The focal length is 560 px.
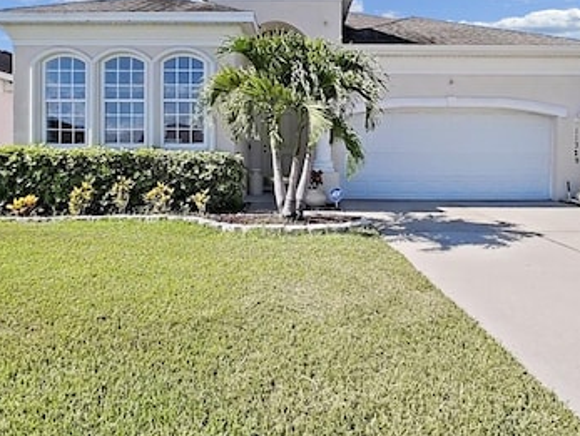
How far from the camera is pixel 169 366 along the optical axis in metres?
4.24

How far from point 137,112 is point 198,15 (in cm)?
257

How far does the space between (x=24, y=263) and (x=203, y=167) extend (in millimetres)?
4663

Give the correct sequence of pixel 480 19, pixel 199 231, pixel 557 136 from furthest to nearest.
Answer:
pixel 480 19 → pixel 557 136 → pixel 199 231

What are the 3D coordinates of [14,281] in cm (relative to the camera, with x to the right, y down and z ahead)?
(-309, 69, 646)

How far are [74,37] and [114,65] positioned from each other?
106 cm

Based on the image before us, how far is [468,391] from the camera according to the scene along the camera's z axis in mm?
3910

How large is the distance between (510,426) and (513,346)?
152cm

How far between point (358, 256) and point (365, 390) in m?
4.19

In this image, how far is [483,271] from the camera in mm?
7482

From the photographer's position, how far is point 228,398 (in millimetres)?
3778

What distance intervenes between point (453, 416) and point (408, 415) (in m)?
0.27

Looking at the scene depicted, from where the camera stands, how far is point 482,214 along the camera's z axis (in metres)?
12.7

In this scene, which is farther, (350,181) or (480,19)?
(480,19)

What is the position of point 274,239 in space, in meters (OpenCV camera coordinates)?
(-0.24, 0.33, 9.19)

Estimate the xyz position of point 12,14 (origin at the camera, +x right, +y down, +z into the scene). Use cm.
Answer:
(-606, -447, 1192)

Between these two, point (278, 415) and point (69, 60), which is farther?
point (69, 60)

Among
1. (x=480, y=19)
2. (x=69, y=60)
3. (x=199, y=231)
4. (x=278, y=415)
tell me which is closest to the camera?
(x=278, y=415)

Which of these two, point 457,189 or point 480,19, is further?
point 480,19

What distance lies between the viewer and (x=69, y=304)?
566cm

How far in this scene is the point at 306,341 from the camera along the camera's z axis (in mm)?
4776

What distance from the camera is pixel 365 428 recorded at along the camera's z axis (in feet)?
11.3

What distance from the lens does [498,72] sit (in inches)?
590
